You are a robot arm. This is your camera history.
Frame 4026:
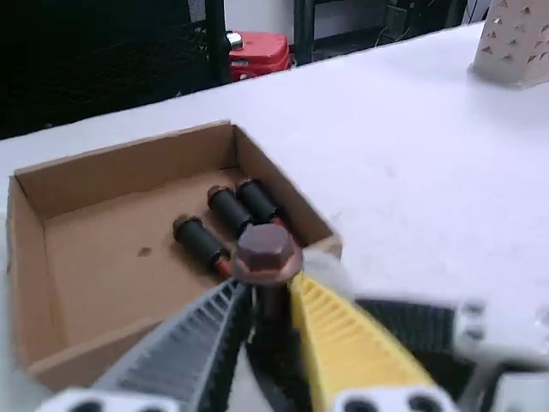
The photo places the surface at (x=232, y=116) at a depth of 38.9 centimetres.
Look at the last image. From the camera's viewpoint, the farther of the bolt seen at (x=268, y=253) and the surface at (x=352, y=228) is the surface at (x=352, y=228).
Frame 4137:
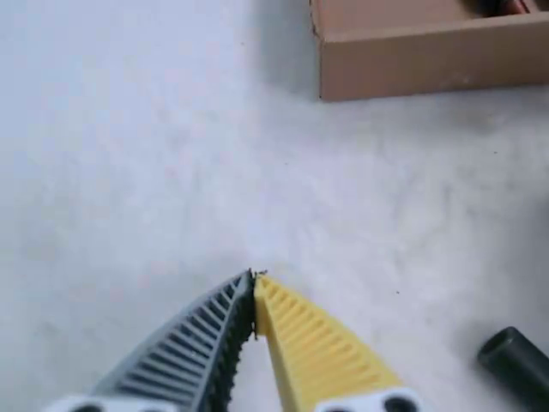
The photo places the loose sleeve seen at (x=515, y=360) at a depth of 13.1 centimetres.
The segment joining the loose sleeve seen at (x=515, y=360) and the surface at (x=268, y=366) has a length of 8.7 centimetres.
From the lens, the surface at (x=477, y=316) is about 15.1 centimetres away.
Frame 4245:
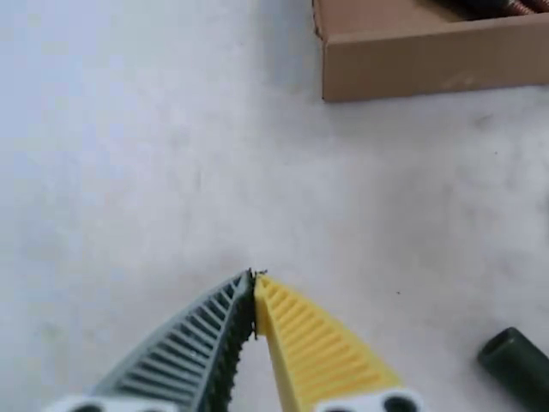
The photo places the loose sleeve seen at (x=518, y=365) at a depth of 13.1 centimetres.
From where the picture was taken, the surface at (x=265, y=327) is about 11.5 centimetres away.
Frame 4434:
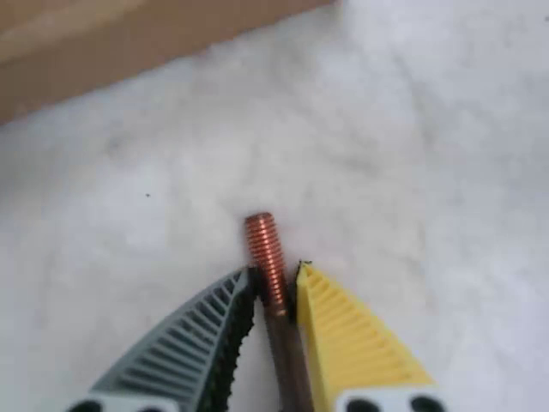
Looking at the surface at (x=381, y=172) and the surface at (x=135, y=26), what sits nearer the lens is the surface at (x=135, y=26).
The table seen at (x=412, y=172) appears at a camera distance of 12.2 centimetres.
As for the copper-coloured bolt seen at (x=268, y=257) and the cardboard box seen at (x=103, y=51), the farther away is the copper-coloured bolt.
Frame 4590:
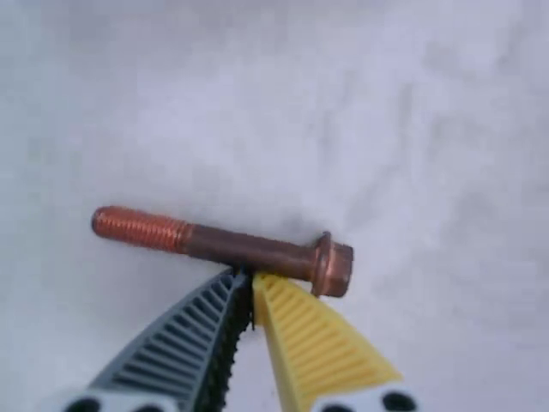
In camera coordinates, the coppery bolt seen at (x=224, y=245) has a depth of 11.5 centimetres.
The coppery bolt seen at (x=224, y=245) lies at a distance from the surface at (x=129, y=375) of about 4.4 centimetres.
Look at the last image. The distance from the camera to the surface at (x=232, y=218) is 11.6 centimetres.
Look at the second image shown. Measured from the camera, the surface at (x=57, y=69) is 22.0 centimetres away.
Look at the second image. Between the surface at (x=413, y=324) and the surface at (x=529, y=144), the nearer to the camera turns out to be the surface at (x=413, y=324).
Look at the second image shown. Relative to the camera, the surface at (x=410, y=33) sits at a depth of 14.7 centimetres.
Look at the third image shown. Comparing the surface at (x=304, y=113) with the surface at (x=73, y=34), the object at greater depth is the surface at (x=73, y=34).
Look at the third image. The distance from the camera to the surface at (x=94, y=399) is 7.5 centimetres.
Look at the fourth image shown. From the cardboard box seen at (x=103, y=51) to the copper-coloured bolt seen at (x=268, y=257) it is 6.8 centimetres.
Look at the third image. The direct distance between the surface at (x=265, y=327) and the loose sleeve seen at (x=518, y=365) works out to 8.8 centimetres.
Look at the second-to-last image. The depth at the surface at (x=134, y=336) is 12.3 centimetres.
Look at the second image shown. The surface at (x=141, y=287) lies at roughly 16.8 centimetres from the camera.
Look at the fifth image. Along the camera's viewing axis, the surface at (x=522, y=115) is 10.2 centimetres out.
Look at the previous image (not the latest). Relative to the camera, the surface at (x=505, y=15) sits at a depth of 11.8 centimetres.
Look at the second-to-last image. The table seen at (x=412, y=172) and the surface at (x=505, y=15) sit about 5.5 centimetres from each other.
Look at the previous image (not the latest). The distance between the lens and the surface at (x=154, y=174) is 11.9 centimetres.
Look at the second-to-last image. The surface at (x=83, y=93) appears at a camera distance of 10.5 centimetres.
